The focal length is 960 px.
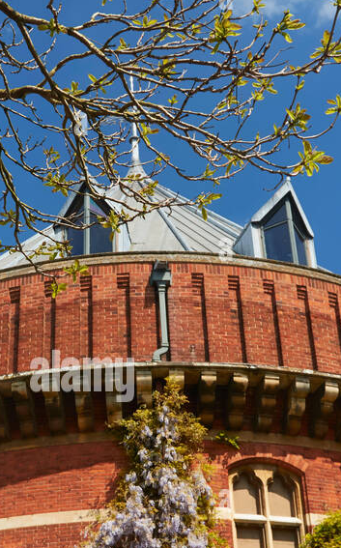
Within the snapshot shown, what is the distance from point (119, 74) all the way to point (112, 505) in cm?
790

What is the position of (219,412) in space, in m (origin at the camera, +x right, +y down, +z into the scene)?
(0.79, 2.20, 15.32)

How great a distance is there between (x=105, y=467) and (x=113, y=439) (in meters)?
0.47

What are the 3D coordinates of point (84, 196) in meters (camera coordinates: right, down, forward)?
(-1.66, -1.46, 18.76)

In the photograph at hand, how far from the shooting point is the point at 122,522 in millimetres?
13563

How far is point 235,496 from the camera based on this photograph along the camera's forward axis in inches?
594

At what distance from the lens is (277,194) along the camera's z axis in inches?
775

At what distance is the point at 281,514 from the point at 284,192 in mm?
7052

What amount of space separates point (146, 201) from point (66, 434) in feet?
26.9

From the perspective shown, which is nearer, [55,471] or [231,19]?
[231,19]

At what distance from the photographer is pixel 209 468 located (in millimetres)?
14400

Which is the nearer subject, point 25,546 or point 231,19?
point 231,19

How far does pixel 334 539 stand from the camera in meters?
14.2

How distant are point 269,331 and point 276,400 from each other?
1.34 metres

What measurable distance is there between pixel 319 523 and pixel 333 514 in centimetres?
27

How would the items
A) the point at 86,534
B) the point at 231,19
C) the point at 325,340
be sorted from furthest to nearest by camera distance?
the point at 325,340
the point at 86,534
the point at 231,19

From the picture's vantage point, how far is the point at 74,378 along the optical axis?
49.0ft

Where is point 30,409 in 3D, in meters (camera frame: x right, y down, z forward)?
(-2.22, 2.13, 15.02)

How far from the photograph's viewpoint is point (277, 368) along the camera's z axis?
49.3ft

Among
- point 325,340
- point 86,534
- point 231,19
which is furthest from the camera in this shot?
point 325,340

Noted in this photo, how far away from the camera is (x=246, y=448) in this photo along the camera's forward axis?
15.2 m

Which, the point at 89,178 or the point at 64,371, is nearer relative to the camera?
the point at 89,178

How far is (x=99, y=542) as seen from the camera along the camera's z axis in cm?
1356
